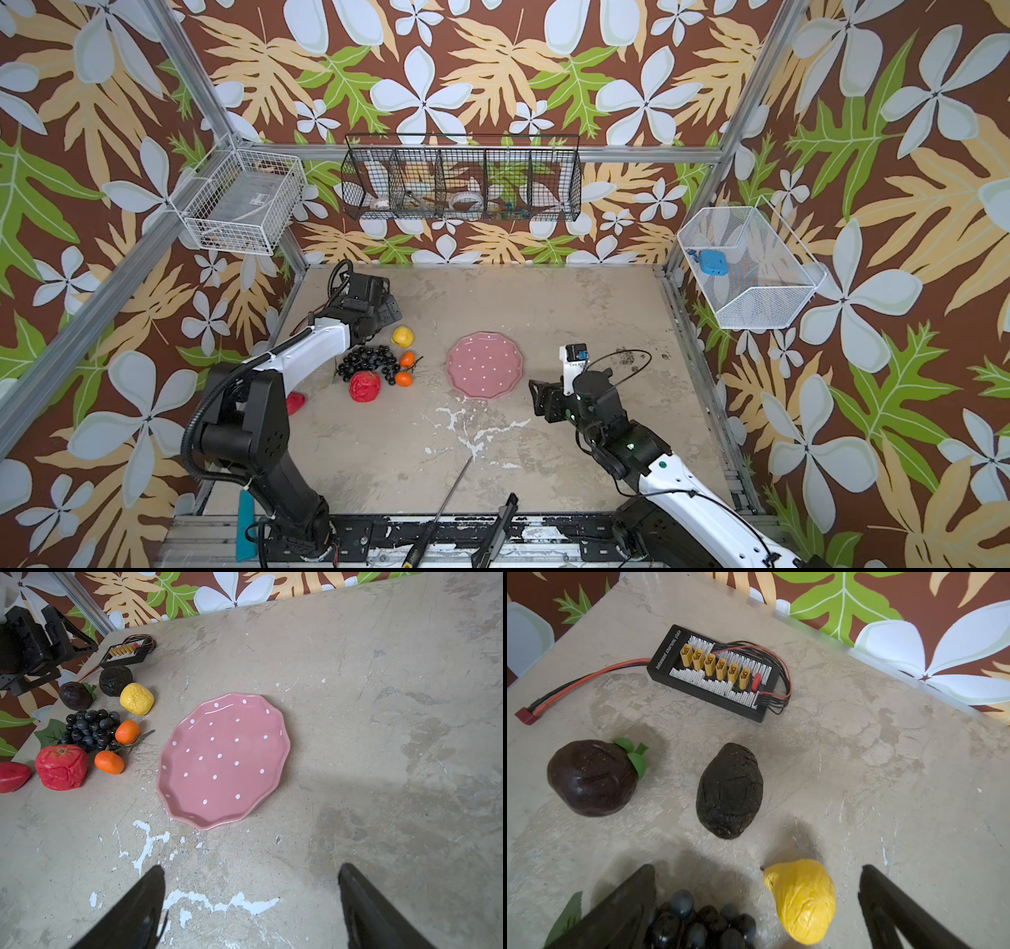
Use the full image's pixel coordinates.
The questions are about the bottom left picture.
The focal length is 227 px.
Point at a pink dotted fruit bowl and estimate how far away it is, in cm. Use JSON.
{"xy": [224, 760], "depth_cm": 31.7}
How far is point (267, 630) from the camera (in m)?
0.45
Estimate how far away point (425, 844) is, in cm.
20.9
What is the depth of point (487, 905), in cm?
17.9
